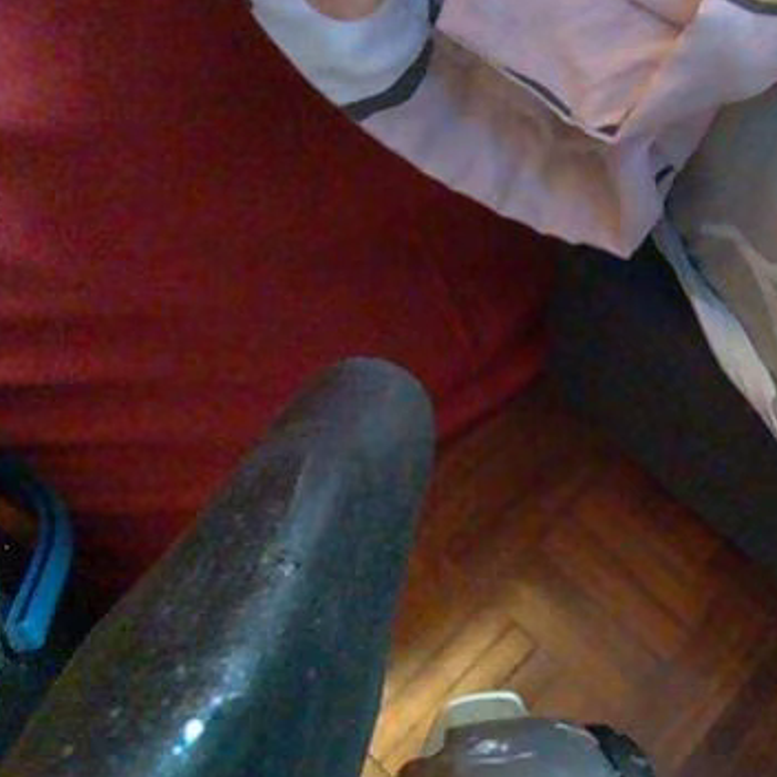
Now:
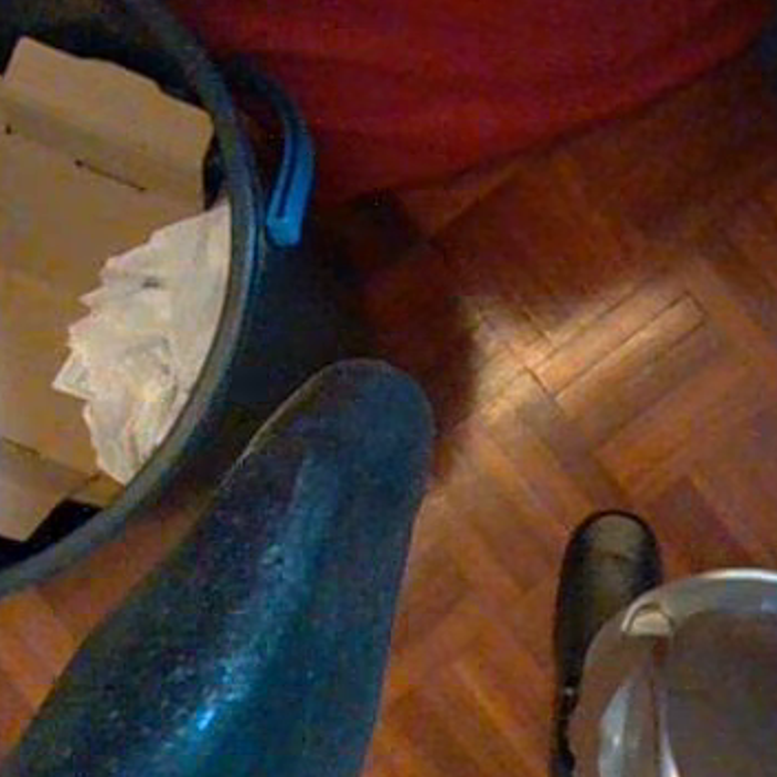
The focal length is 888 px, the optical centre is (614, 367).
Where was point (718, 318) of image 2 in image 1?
[548, 644]
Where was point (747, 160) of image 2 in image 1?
[554, 481]
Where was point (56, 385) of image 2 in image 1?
out of view
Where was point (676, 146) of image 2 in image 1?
[484, 478]
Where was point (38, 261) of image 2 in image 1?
out of view
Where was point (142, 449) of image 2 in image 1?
out of view
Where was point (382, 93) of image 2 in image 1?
[166, 468]
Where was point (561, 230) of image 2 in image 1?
hidden
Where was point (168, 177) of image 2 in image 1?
out of view
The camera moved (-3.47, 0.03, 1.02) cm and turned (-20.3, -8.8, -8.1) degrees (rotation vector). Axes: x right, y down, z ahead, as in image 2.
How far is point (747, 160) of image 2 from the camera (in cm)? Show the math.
Match in image 1: (554, 481)
Lens distortion: small
With the camera's turn undone = (554, 481) rotated by (20.3, 8.8, 8.1) degrees = (699, 163)
Parallax in x = 699 - 747 = -48 px
Pixels from centre = 699 - 614 = 85 px
Depth = (focal length * move right - pixels from centre * move ahead) / parallax = (888 * (-3.47) - 85 * 1.02) / (-48) = (-3081.36 - 86.7) / (-48) = -3168.06 / (-48) = 66.0 cm
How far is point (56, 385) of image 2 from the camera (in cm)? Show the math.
Match in image 1: out of view, so can't triangulate
Depth ~ 48.2 cm
